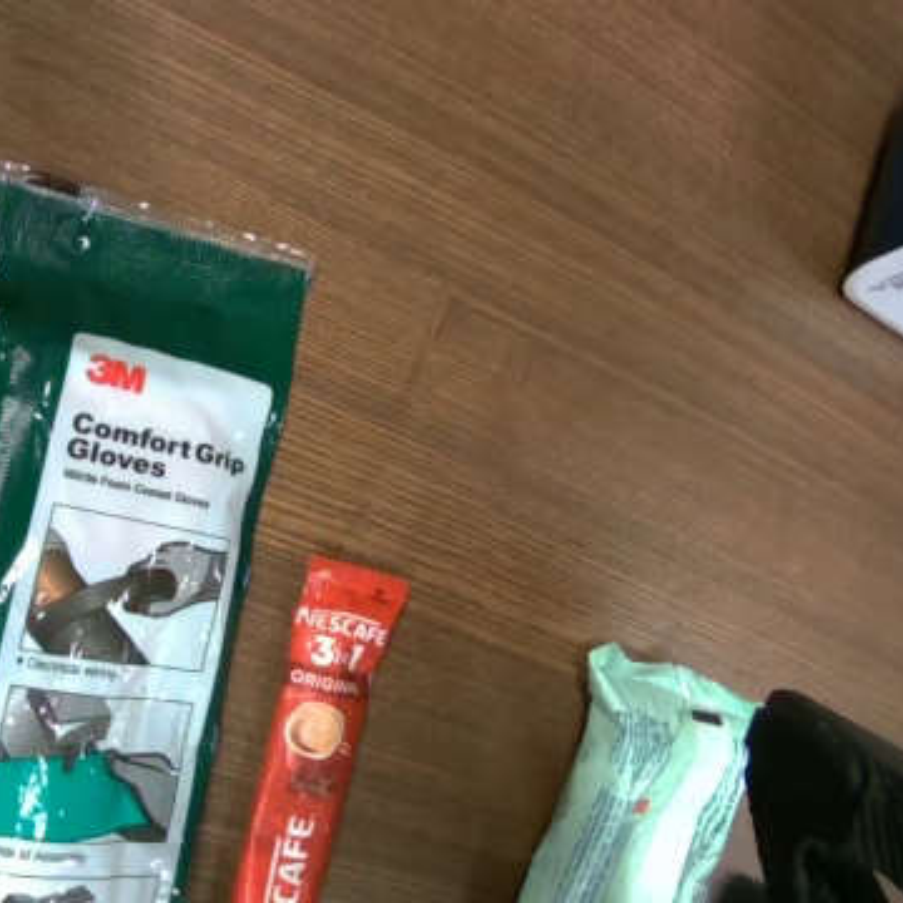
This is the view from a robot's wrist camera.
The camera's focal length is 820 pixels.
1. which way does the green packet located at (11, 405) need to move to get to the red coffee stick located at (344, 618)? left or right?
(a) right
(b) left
(a)
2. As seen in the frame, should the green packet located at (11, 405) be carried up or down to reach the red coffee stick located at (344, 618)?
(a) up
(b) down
(b)
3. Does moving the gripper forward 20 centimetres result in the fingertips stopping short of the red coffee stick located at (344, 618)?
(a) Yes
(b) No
(b)
